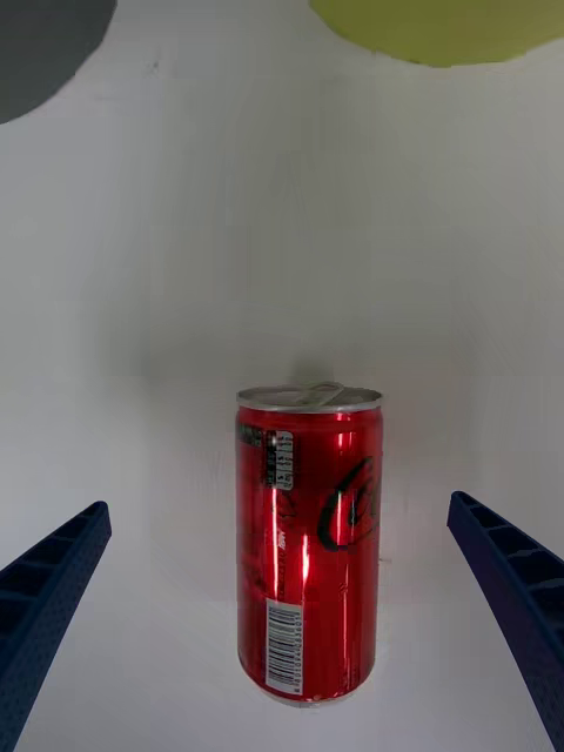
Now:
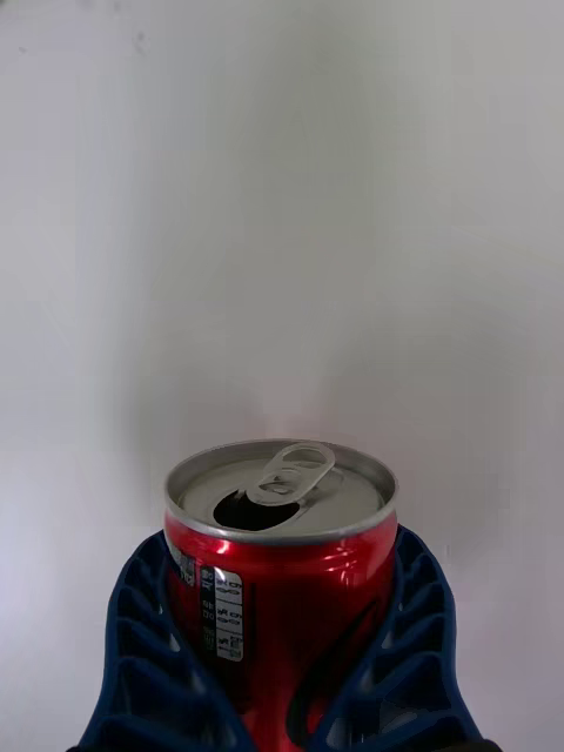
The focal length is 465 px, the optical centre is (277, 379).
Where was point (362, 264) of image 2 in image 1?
[351, 285]
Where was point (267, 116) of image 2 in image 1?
[285, 167]
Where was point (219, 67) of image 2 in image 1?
[249, 125]
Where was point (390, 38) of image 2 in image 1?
[381, 116]
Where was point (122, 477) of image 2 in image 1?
[153, 441]
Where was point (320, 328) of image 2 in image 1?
[316, 331]
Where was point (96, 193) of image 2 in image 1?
[146, 214]
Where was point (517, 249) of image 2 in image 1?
[466, 281]
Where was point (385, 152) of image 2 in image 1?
[373, 201]
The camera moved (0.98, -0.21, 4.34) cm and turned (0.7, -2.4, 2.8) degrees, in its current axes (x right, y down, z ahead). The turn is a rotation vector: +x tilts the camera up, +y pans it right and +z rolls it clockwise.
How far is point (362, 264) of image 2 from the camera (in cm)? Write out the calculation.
In image 1: (351, 285)
Lens distortion: small
Without the rotation = (351, 285) rotated by (-0.7, 2.4, -2.8) degrees = (366, 286)
Disparity in y = 286 - 264 = 22 px
Pixels from centre = 286 - 379 = -93 px
Depth = (focal length · move down - pixels from centre · move ahead) / disparity = (465 · (-0.21) - (-93) · 4.34) / 22 = (-97.65 - (-403.62)) / 22 = 305.97 / 22 = 13.9 cm
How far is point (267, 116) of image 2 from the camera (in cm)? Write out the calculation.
In image 1: (285, 167)
Lens distortion: small
Without the rotation = (285, 167) rotated by (-0.7, 2.4, -2.8) degrees = (294, 173)
Disparity in y = 173 - 116 = 57 px
Pixels from centre = 173 - 379 = -206 px
Depth = (focal length · move down - pixels from centre · move ahead) / disparity = (465 · (-0.21) - (-206) · 4.34) / 57 = (-97.65 - (-894.04)) / 57 = 796.39 / 57 = 14.0 cm
